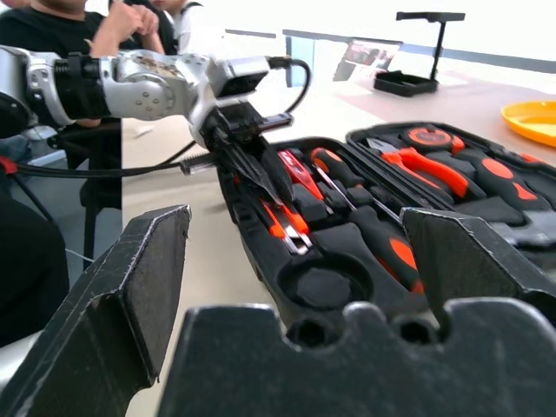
- depth to the point at (388, 195): 29.9 cm
- lens-to-point at (59, 115) distance: 32.1 cm
- camera-to-point at (132, 158) distance: 44.1 cm
- the point at (314, 167) → the point at (349, 138) length: 6.9 cm
- farther one between the point at (162, 315) and the point at (451, 144): the point at (451, 144)
- the point at (314, 167) depth (from camera): 36.4 cm
